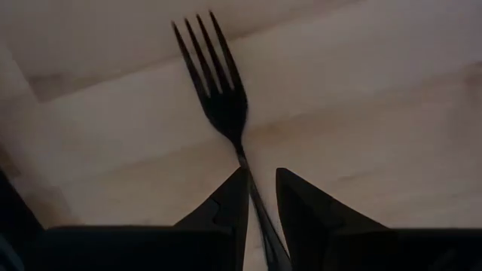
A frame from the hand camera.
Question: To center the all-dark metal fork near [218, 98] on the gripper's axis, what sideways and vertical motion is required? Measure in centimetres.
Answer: left 2.3 / up 3.0

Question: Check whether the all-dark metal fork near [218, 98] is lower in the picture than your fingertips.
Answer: no

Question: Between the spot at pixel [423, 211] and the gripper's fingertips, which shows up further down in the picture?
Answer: the spot at pixel [423, 211]

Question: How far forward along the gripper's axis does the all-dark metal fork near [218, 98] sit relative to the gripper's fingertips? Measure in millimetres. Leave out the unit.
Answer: 36

